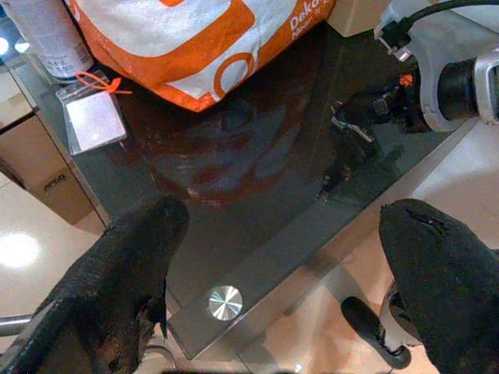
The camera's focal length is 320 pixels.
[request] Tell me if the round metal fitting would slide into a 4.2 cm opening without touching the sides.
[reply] yes
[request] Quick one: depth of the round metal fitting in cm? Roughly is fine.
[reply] 27
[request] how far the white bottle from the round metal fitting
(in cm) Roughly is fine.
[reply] 33
